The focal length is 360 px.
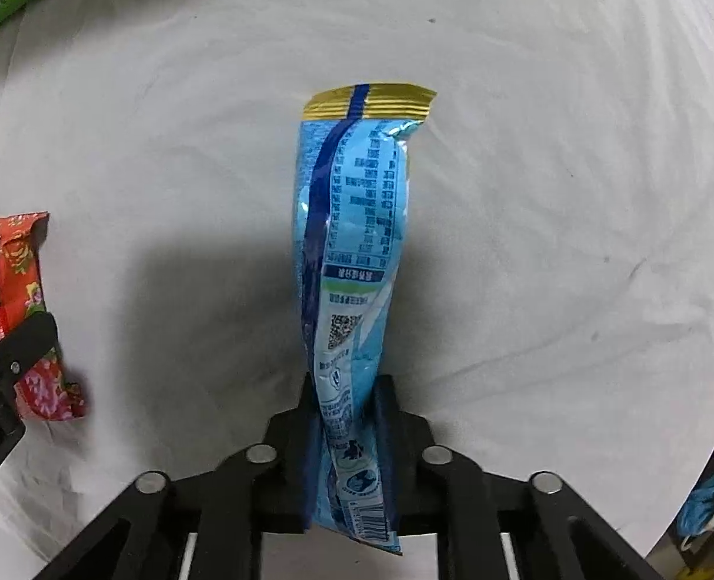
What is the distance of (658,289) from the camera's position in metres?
0.122

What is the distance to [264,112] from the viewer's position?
0.390 ft

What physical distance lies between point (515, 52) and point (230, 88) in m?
0.111

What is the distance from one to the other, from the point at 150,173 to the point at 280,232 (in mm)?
61

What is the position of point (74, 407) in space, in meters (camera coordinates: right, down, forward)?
(-0.148, 0.062, 0.141)

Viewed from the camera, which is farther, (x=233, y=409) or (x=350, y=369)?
(x=233, y=409)

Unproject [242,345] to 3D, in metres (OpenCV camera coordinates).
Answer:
(-0.045, 0.022, 0.138)

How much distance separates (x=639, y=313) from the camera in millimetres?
125

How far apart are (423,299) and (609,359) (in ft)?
0.293

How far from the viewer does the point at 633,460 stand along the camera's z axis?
0.426ft

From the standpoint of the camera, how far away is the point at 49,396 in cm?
13.2

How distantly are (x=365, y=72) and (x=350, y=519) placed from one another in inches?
6.03

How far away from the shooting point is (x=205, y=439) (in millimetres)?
146

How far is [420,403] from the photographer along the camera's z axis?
0.452 ft

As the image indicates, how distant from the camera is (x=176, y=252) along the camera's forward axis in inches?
5.17

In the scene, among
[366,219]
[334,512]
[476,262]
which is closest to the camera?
[366,219]

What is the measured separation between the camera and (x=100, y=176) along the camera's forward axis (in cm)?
12.5

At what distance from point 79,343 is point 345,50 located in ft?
0.582

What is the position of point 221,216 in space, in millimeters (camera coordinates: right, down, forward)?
(-51, -27, 128)

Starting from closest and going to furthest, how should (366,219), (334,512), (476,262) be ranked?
(366,219), (334,512), (476,262)

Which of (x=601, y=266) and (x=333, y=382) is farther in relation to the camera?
(x=601, y=266)

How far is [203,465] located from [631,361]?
0.203 m

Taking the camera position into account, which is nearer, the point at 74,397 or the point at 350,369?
the point at 350,369
